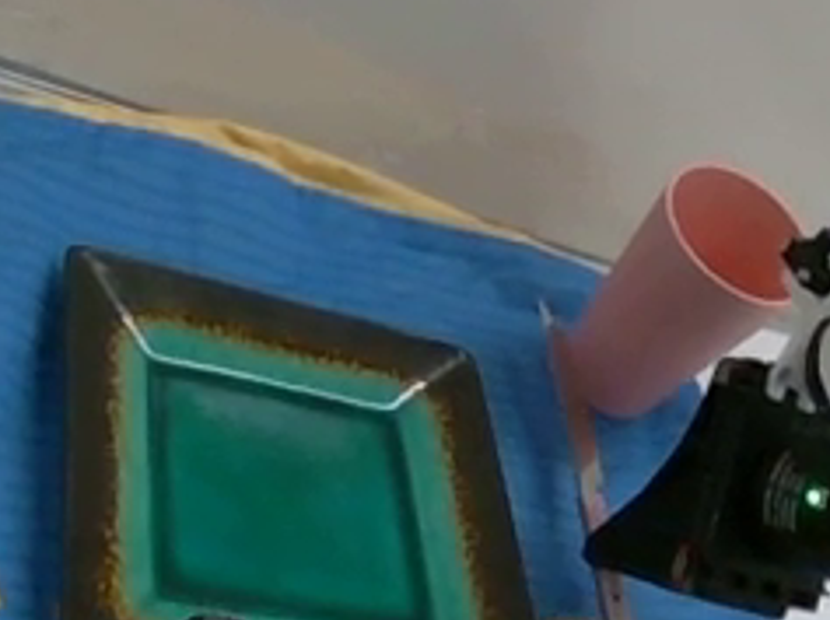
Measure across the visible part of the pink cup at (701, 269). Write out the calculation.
True size ≈ 13.8 cm
Endpoints: (581, 390), (771, 199)
Apparent size = sqrt((771 - 581)^2 + (390 - 199)^2) = 269 px
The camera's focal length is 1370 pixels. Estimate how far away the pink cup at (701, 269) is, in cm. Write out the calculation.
Depth = focal length * true size / apparent size = 1370 * 13.8 / 269 = 70.3 cm
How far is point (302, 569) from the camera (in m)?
0.56
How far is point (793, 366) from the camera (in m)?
0.55
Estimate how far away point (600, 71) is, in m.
0.76
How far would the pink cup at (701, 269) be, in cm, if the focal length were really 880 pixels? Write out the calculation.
Depth = focal length * true size / apparent size = 880 * 13.8 / 269 = 45.1 cm
